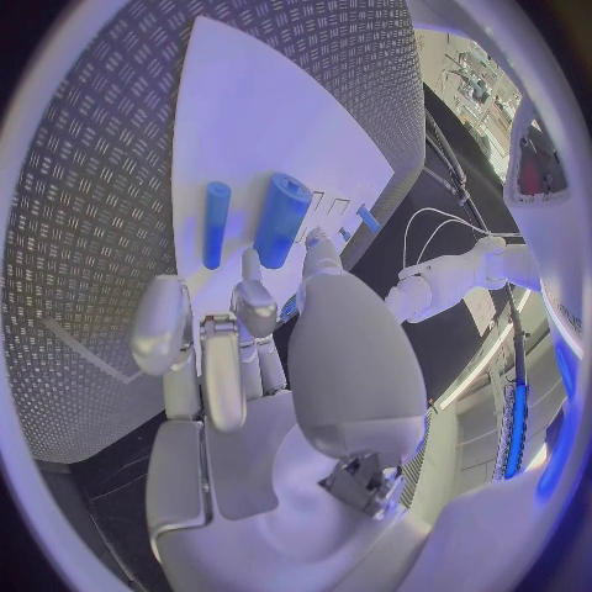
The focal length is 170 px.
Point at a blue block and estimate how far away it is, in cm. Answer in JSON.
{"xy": [216, 194], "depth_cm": 8.1}
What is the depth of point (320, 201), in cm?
15.5
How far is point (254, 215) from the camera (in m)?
0.130
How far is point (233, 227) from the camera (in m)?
0.125
